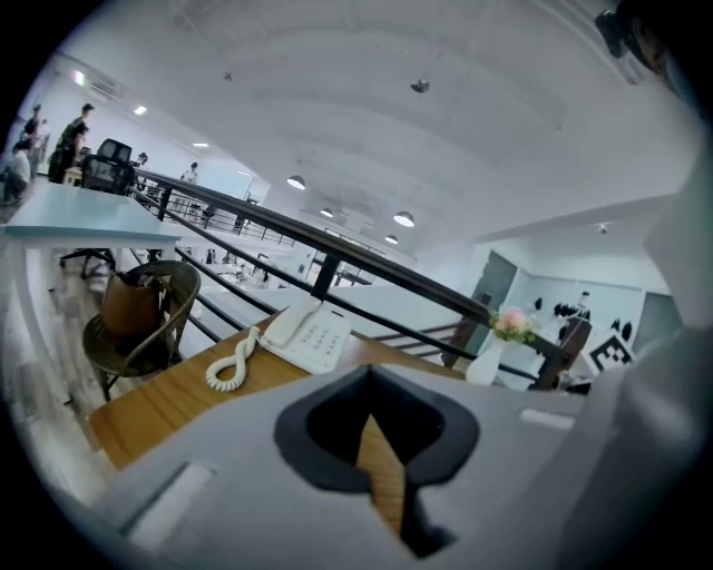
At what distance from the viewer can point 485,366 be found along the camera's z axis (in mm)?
607

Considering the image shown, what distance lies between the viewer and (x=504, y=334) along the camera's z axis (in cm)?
60.3

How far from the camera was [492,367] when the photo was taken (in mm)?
595

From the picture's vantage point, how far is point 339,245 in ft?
2.806

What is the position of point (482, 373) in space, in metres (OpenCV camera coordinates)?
(0.542, 0.395, 0.599)

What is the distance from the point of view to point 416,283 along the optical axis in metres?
0.845

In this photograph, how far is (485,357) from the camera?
62.9 centimetres

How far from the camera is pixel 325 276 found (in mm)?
900

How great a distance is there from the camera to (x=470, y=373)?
633 millimetres

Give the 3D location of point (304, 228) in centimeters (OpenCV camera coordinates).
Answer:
(-30.4, -30.5, 86.2)

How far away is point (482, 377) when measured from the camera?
59.1 cm
